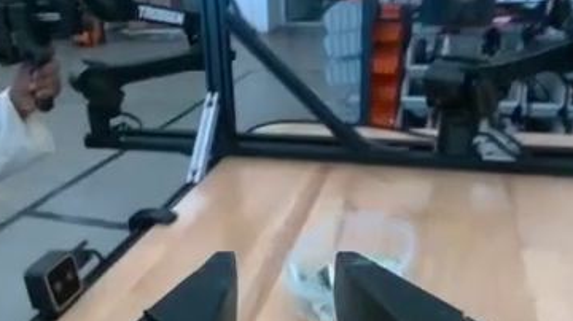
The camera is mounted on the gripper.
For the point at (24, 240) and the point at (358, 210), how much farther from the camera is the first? 1.66 metres
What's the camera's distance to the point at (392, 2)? 2.40 metres
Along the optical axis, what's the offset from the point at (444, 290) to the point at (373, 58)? 2.05 metres
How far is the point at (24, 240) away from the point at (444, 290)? 2.30 metres
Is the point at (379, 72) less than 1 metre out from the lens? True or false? false
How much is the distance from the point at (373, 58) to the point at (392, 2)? 0.27 metres
